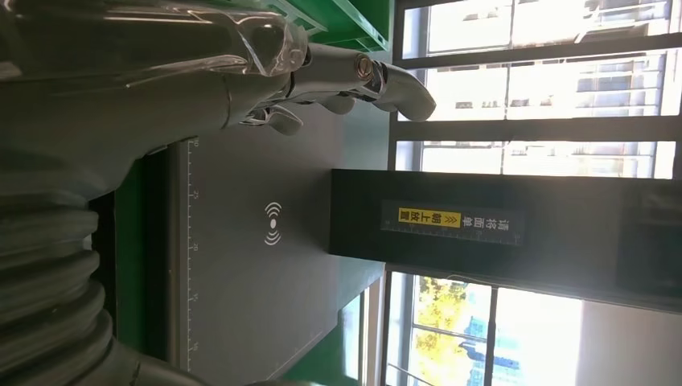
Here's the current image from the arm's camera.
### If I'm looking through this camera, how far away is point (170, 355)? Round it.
approx. 32 centimetres

